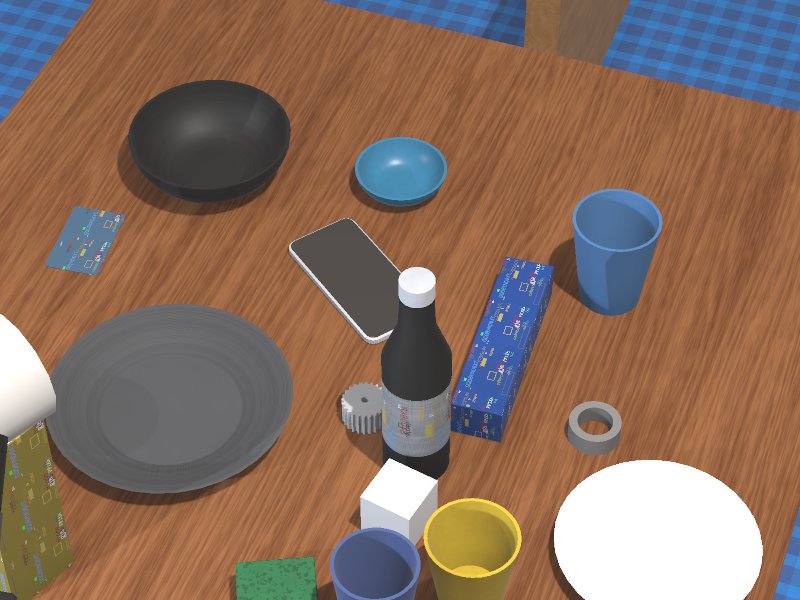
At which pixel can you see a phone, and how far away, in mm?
(352, 276), 1918 mm

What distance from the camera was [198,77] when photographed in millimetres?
2131

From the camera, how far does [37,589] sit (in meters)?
1.675

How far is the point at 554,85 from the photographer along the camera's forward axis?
212.1 centimetres

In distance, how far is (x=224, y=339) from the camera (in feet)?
6.087

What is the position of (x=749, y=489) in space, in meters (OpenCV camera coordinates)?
(0.308, 0.167, 1.752)

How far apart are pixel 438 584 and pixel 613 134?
623 millimetres

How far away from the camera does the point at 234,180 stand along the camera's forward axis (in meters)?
2.016

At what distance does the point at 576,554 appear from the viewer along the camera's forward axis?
1689 millimetres

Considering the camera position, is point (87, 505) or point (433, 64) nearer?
point (87, 505)

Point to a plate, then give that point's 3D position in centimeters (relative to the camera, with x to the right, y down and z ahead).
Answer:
(169,398), at (-21.1, 9.0, 181.9)

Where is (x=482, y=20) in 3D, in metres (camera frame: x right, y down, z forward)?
(0.140, -0.473, 3.367)

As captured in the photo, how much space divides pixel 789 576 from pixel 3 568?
128.4cm

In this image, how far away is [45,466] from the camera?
1593 mm

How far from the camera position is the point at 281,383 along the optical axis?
5.936ft

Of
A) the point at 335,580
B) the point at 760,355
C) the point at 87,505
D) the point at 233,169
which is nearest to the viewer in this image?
the point at 335,580

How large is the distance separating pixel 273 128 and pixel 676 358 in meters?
0.483

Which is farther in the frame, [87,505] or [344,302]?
[344,302]

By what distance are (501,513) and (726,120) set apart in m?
0.627
